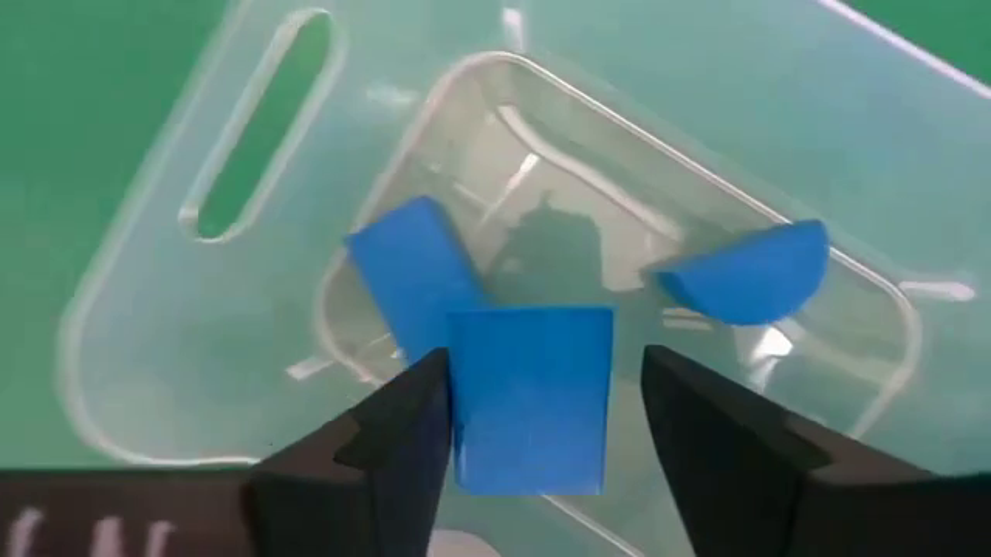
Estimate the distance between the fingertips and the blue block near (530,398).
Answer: 9 millimeters
